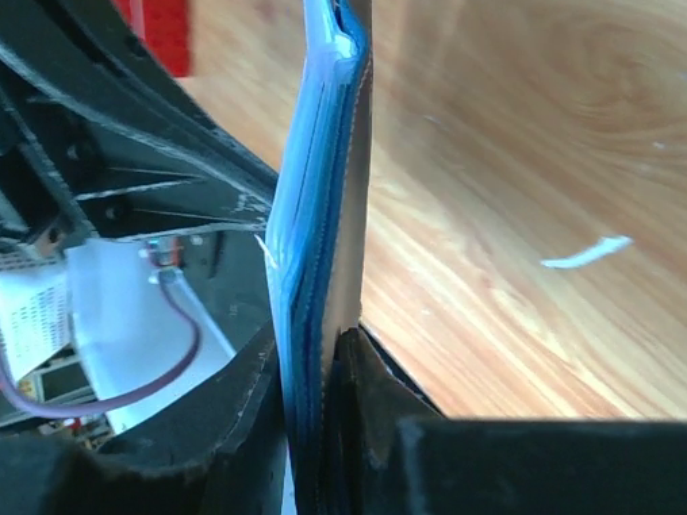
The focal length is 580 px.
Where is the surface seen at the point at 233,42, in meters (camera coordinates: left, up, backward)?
(0.065, 0.126, -0.340)

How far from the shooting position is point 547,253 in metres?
0.208

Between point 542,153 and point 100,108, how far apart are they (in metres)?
0.147

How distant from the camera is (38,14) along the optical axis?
171 millimetres

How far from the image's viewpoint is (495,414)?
0.812 feet

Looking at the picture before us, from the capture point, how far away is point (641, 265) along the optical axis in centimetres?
18.2

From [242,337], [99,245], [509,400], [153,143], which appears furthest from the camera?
[99,245]

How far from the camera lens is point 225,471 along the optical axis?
0.212 ft

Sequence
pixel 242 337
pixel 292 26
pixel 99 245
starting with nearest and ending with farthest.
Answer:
1. pixel 292 26
2. pixel 242 337
3. pixel 99 245

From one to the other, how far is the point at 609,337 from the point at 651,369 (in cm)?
1.6

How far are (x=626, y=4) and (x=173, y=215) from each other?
0.555ft

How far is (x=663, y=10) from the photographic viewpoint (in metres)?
0.160

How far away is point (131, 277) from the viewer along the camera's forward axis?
1.994 ft

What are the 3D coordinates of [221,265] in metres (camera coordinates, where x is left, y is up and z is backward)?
(0.088, -0.006, -0.418)

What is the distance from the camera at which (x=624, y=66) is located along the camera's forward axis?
172 mm

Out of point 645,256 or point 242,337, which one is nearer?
point 645,256

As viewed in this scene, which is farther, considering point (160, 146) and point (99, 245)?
point (99, 245)

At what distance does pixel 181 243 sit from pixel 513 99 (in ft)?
1.032

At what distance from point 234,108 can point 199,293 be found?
166mm

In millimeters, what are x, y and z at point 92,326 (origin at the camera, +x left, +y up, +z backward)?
(355, -98, -812)

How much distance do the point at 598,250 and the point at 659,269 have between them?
0.066ft

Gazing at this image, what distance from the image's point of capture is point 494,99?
0.210 metres

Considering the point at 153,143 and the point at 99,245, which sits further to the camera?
the point at 99,245
